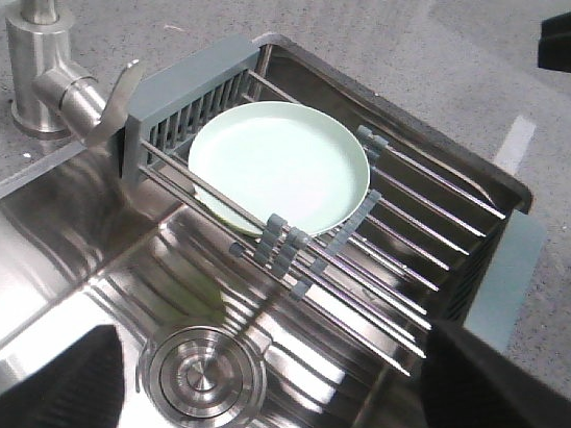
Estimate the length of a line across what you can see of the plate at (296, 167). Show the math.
Physical size ~ 17.7 cm
Edge pixels: (219, 115), (355, 208)
Size in pixels = sqrt((355 - 219)**2 + (208 - 115)**2) = 165 px
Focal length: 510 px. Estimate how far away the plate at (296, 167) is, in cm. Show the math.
Distance from the camera = focal length * physical size / size in pixels = 510 * 17.7 / 165 = 54.7 cm
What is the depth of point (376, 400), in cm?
55.1
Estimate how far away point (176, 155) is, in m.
0.540
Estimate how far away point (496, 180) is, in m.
0.555
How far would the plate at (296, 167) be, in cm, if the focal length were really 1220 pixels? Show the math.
Distance from the camera = focal length * physical size / size in pixels = 1220 * 17.7 / 165 = 130.9 cm
